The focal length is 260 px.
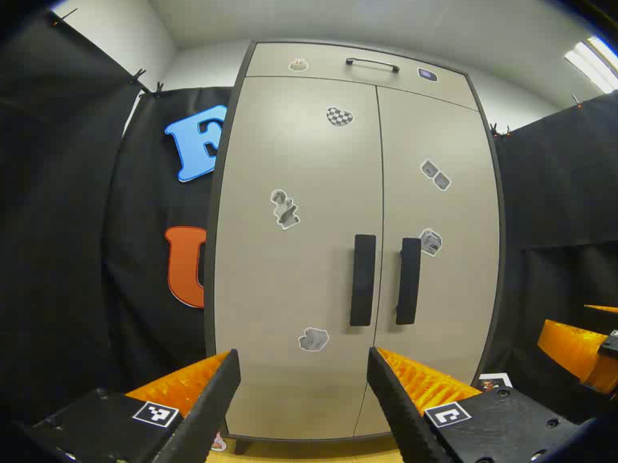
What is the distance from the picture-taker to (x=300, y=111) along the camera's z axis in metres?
0.389

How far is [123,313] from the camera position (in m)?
0.652

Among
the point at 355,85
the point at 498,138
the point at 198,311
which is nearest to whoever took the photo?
the point at 355,85

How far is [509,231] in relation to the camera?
2.752 ft

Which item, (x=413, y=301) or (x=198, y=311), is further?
(x=198, y=311)

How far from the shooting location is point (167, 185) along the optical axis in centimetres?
78.2

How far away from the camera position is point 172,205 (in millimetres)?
776

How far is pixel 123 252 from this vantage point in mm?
675

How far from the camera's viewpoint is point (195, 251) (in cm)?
75.9

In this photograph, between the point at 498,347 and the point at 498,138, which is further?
the point at 498,138

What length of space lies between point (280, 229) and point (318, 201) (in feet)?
0.239

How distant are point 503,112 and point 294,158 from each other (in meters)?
1.445

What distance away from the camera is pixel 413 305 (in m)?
0.327

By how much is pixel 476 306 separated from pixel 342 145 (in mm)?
387

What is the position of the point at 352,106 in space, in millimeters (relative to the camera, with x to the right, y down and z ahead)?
(75, -251, 399)

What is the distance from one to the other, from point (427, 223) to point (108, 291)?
915mm

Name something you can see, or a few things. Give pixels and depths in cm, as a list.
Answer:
- shoe cabinet (354, 254): 33.8 cm

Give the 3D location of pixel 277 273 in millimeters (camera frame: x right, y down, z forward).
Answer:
(-44, 67, 356)
